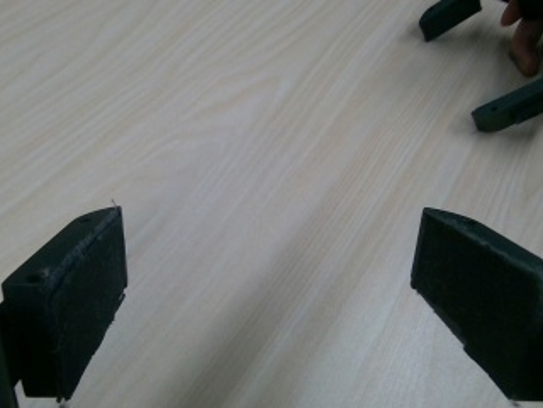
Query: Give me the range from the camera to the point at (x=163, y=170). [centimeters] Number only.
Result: 20.4
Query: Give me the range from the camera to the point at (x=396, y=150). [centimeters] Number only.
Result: 23.8
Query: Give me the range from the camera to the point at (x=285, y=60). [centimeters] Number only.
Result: 26.7
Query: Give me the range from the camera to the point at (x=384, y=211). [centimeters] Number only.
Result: 21.4
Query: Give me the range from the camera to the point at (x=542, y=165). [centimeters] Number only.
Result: 25.0
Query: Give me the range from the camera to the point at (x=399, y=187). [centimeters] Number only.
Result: 22.4
